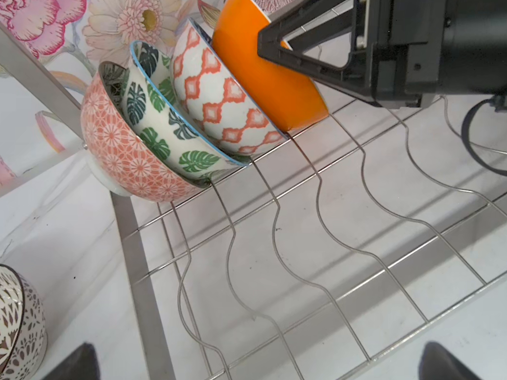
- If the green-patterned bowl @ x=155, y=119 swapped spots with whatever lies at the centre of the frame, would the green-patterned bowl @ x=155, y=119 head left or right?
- Right.
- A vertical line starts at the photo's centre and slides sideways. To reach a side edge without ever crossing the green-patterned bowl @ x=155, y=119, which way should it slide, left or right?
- Right.
